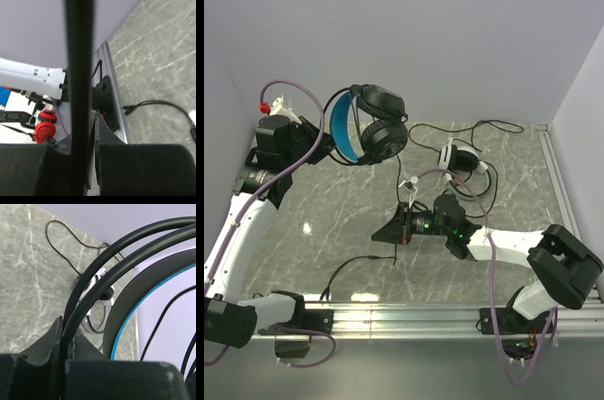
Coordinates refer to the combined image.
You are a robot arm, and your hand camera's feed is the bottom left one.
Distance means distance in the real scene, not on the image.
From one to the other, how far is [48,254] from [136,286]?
47.6 cm

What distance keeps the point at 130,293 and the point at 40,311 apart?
16.26 inches

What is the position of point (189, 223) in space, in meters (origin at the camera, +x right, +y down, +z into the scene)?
(0.053, -0.045, 0.115)

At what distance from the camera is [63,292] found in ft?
1.903

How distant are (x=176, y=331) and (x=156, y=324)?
0.085 m

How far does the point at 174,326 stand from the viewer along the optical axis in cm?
84.8

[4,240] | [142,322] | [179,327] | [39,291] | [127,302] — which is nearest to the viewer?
[127,302]

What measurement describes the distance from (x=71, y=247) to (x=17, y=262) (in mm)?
221

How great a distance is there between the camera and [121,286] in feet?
2.768

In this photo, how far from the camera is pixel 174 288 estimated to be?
0.872 metres

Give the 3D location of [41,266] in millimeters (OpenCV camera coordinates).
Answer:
(-163, -102, 529)

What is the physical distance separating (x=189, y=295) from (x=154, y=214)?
378mm

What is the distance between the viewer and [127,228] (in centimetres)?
70.1

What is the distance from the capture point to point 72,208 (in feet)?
1.910

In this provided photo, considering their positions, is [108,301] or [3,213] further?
[108,301]

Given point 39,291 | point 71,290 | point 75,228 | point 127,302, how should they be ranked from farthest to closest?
point 75,228 > point 71,290 > point 39,291 > point 127,302

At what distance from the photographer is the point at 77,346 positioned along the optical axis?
9.0 cm

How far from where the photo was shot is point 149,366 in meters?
0.034

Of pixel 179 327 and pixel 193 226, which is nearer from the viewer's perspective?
pixel 193 226

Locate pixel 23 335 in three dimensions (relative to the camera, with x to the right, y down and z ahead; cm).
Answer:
(-18.7, 8.3, 45.6)

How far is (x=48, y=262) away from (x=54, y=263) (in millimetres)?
23

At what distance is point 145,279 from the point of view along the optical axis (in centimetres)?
12.8

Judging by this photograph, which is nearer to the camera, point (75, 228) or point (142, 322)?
point (75, 228)
